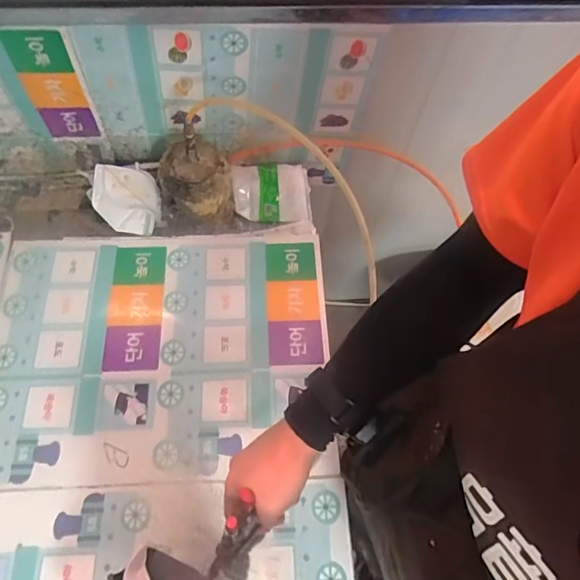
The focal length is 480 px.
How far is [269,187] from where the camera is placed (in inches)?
35.46

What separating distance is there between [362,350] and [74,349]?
480 millimetres

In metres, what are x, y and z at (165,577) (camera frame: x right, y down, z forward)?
(-0.155, 0.353, 0.626)

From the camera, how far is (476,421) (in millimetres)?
355

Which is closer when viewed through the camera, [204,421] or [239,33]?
[239,33]

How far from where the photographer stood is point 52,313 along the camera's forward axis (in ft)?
2.555

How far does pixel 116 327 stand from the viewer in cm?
77.7

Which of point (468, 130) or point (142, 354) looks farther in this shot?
point (468, 130)

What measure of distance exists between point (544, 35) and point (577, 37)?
0.053m

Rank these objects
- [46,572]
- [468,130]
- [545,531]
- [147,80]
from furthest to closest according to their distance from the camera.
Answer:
[468,130], [147,80], [46,572], [545,531]

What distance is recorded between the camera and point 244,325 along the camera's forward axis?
791 millimetres

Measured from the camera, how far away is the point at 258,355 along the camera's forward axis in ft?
2.535

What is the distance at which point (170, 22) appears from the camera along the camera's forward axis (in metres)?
0.634

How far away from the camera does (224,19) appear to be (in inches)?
25.07

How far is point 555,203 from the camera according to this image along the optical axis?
283mm

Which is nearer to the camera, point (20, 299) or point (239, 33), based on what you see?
point (239, 33)

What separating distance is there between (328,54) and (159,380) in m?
0.568

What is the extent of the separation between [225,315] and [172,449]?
215 mm

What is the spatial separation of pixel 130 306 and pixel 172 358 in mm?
115

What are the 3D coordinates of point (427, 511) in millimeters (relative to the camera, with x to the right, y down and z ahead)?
(118, 189, 437)

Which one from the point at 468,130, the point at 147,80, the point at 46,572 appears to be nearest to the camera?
the point at 46,572

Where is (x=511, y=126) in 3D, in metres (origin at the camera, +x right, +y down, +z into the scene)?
(0.162, -0.120, 0.348)

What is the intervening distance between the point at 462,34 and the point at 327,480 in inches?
27.09
